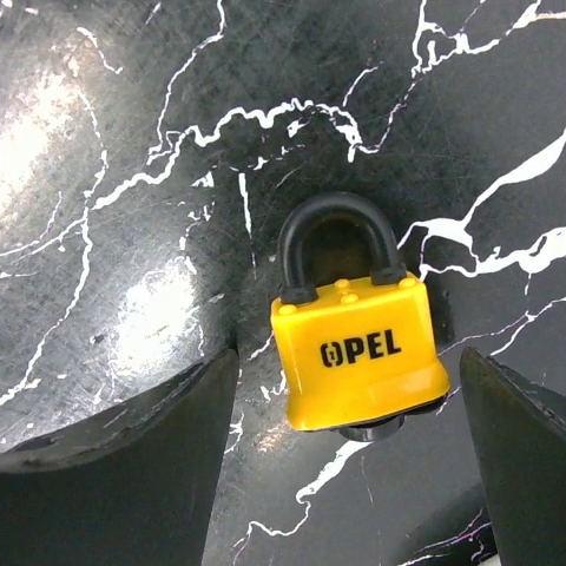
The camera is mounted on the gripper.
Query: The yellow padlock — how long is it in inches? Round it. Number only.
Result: 3
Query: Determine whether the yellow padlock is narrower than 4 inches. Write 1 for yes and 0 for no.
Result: 1
